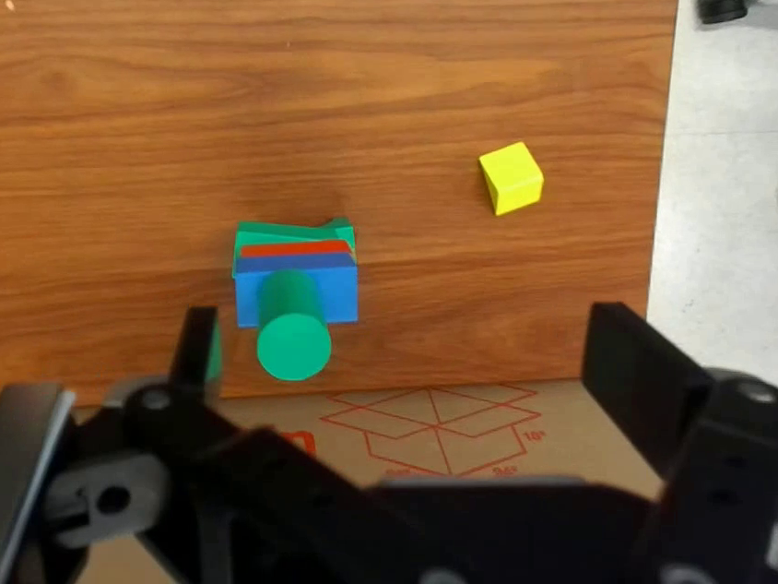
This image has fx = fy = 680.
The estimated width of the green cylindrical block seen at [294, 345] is 1.1 inches.
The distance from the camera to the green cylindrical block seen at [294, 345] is 10.9 inches.
